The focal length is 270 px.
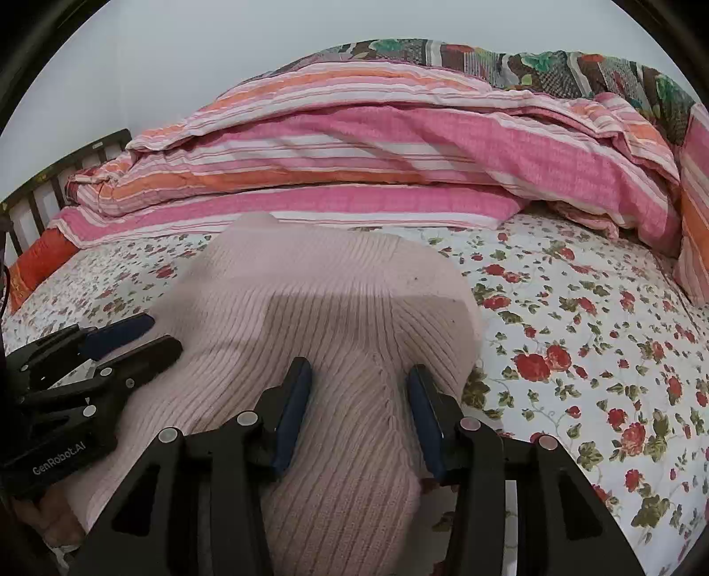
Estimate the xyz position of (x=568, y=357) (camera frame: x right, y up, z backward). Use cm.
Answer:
(12.8, -3.4, -12.9)

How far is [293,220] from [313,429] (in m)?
0.275

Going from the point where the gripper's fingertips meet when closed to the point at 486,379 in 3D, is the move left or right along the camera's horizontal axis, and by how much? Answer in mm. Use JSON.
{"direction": "right", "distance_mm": 65}

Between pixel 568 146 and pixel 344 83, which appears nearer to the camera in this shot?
pixel 568 146

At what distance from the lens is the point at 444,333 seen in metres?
0.129

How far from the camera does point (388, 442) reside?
8.9cm

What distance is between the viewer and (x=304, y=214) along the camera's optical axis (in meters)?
0.321

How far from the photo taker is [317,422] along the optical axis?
95mm

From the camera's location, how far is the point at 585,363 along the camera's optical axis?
0.123 m

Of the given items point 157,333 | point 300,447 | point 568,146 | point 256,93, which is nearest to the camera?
point 300,447

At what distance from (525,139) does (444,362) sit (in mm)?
296

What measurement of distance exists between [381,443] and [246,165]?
0.412 meters

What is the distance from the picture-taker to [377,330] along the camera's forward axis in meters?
0.132

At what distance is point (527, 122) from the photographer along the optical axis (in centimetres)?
23.7

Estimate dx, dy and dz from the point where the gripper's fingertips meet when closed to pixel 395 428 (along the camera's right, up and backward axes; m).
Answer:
(0.012, -0.011, 0.035)

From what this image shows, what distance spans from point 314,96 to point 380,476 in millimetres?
392

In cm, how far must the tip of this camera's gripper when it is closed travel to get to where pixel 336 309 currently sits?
3.8

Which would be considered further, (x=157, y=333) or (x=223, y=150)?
(x=223, y=150)

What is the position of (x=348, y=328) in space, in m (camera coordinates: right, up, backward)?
(-0.006, -0.013, -0.134)

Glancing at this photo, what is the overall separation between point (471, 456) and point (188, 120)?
66.9 cm

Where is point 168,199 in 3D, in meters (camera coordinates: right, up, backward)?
(-0.409, 0.220, -0.447)

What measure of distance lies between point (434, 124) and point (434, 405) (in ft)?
0.997

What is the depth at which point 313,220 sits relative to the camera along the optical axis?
0.311 meters

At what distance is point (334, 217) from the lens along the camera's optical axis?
0.308 meters

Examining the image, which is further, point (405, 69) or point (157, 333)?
point (405, 69)

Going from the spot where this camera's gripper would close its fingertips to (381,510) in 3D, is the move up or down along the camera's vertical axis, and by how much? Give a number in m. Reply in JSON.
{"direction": "down", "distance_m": 0.030}

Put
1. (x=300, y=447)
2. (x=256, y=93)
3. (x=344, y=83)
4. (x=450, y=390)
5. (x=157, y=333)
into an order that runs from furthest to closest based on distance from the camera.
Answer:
1. (x=256, y=93)
2. (x=344, y=83)
3. (x=157, y=333)
4. (x=450, y=390)
5. (x=300, y=447)
